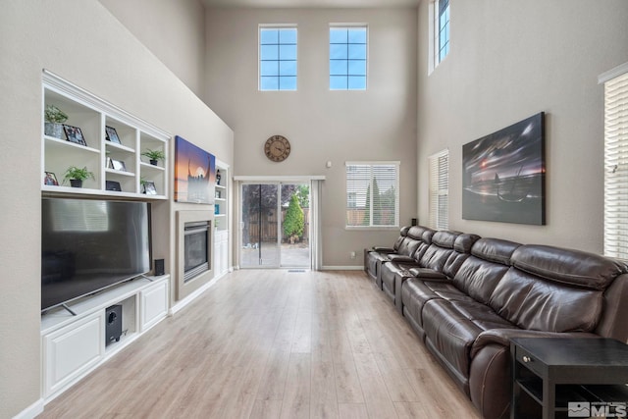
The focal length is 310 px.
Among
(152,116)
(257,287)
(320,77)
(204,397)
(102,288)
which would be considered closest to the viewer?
(204,397)

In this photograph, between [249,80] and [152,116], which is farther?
[249,80]

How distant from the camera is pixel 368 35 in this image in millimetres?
6832

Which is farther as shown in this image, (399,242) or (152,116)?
(399,242)

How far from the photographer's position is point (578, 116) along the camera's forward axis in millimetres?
2578

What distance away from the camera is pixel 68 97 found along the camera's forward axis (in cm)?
243

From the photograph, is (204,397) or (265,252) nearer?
(204,397)

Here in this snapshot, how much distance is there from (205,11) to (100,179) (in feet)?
19.0

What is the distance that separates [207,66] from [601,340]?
7.61m

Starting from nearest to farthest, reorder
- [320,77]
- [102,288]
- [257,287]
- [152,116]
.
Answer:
1. [102,288]
2. [152,116]
3. [257,287]
4. [320,77]

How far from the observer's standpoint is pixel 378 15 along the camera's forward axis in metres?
6.77

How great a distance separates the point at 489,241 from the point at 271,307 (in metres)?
2.85

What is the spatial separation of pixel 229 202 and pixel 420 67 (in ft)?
16.5

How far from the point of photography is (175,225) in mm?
4102

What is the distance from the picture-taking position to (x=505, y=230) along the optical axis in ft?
11.7

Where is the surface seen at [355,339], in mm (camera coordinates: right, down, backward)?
(441, 1369, -3266)

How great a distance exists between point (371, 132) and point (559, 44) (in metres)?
4.23

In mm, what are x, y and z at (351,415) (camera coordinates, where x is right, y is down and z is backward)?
(251, 1370, -2055)

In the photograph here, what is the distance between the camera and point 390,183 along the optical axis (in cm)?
693

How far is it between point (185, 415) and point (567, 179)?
139 inches

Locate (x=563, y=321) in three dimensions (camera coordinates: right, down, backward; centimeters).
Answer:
(167, 75, -207)

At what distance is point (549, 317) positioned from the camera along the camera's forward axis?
7.20ft

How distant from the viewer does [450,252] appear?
4.12 metres
